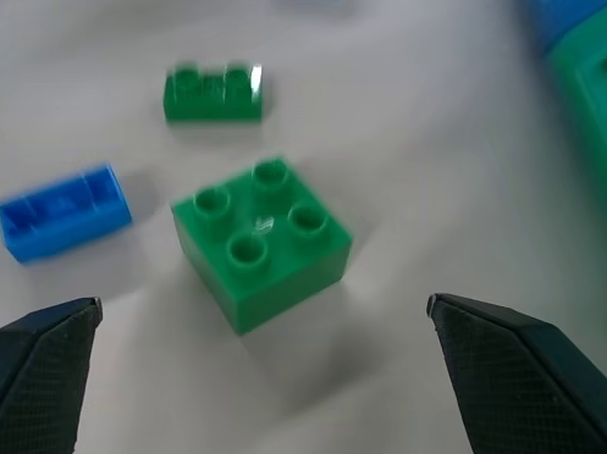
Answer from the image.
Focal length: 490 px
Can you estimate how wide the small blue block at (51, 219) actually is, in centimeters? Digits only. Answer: 1.8
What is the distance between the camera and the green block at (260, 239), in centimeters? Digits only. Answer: 11.3
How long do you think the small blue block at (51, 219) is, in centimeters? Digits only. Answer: 3.4
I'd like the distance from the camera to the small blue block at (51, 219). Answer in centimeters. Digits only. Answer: 14.0
